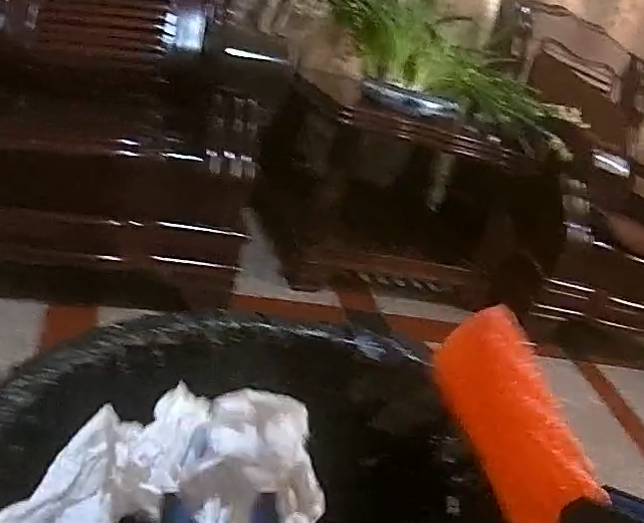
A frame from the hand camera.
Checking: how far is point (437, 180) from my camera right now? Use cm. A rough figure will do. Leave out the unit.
223
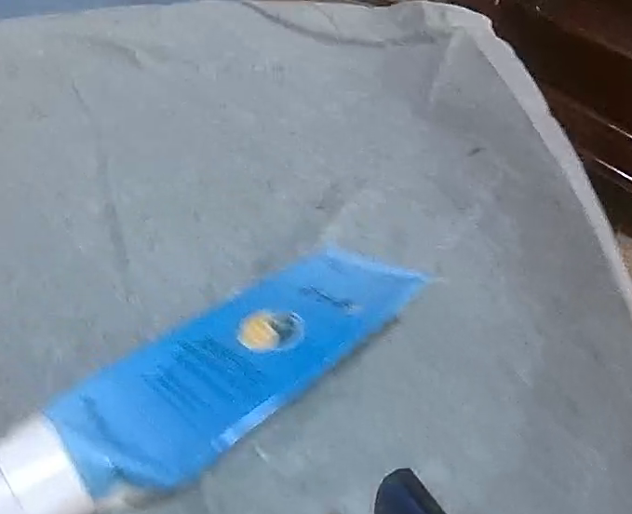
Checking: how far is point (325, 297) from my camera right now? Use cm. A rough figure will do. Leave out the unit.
17
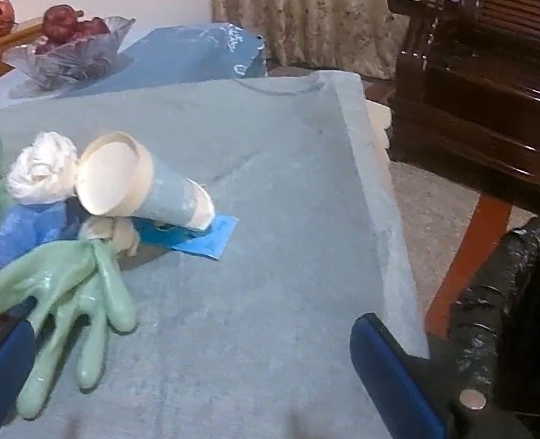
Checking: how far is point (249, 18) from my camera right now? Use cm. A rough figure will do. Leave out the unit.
225
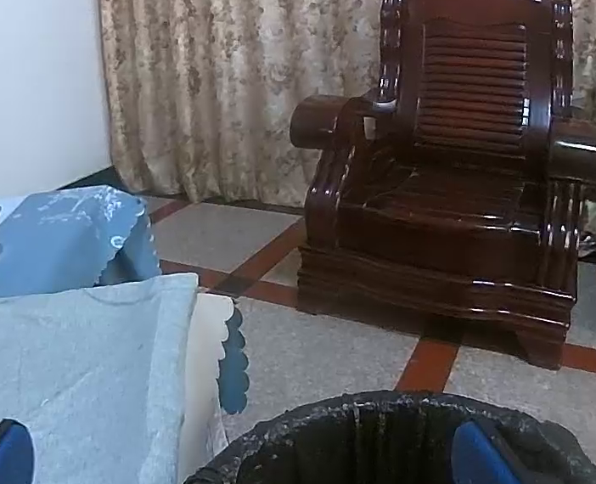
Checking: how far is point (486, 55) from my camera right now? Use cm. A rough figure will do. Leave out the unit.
167
